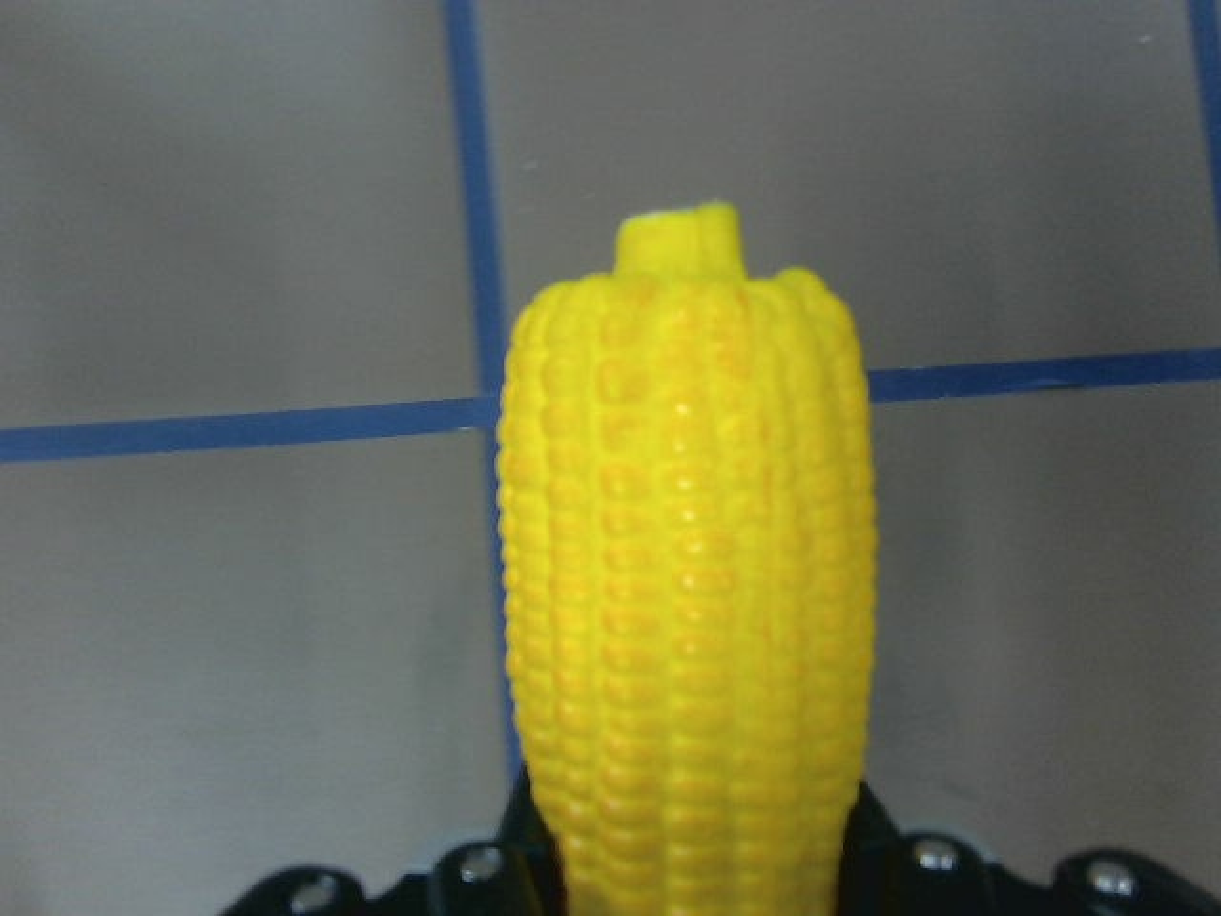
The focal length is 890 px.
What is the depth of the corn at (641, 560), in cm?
12.6
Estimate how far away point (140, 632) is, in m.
0.26
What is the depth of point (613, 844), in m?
0.12
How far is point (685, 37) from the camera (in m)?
0.27
